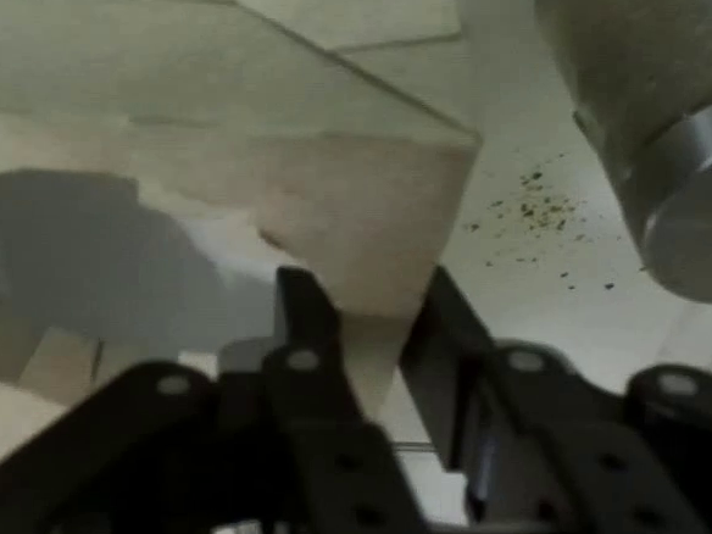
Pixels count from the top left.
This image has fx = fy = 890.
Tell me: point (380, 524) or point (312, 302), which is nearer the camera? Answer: Point (380, 524).
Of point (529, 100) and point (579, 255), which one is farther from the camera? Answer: Point (579, 255).
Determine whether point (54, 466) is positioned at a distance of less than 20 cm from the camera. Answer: Yes.
